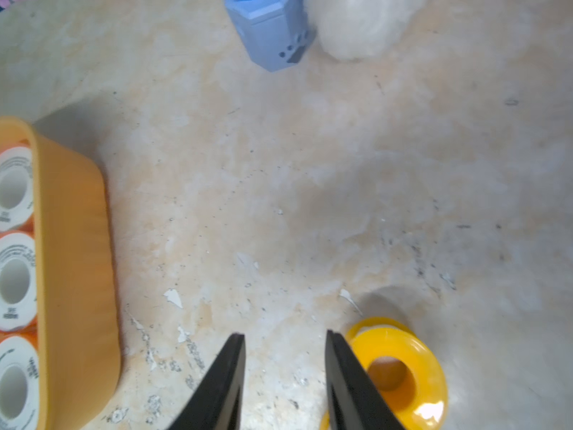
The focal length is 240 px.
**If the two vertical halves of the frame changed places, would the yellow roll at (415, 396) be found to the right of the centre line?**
no

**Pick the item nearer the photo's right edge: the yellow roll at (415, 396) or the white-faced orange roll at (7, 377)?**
the yellow roll

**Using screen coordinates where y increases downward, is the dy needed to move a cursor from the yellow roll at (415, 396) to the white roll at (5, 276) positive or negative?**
negative

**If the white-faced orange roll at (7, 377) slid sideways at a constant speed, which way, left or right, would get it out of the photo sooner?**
left

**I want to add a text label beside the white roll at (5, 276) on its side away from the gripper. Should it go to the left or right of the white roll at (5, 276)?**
left

